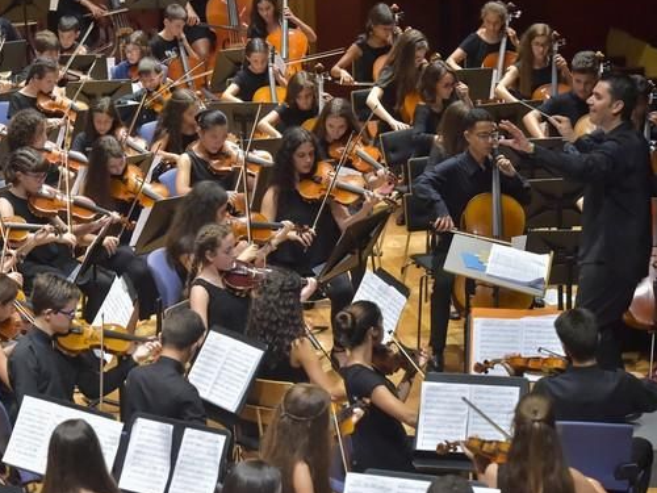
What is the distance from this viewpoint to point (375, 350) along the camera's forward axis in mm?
10005

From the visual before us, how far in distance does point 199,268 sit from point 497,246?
1.23 m

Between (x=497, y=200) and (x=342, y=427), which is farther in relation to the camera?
(x=497, y=200)

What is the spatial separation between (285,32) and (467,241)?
8570 millimetres

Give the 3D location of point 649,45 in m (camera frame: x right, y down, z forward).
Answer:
(2.70, -1.69, 23.67)

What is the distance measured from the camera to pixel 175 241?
484 inches

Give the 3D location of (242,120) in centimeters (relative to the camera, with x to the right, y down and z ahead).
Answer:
(-50, -73, 1634)

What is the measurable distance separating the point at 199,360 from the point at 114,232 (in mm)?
4418

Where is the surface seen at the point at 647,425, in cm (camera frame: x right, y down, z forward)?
(129, 72, 1141)

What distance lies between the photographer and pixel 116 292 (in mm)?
11404

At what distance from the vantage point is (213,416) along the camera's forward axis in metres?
10.4

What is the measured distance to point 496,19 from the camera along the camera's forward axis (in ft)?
60.1

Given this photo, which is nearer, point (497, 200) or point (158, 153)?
point (497, 200)

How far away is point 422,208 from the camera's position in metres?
13.1

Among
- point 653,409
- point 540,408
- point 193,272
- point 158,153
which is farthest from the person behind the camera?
point 158,153

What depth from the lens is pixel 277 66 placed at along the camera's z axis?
1852 cm

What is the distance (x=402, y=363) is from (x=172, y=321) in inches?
41.4

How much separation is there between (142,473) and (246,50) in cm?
982

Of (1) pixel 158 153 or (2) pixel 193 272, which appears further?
(1) pixel 158 153

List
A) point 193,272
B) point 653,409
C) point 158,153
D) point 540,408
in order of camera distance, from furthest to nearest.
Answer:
point 158,153 > point 193,272 > point 653,409 > point 540,408

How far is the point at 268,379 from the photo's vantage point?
10.5 m

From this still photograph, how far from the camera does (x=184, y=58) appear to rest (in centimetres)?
1998

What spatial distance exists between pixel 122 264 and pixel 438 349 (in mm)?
1679
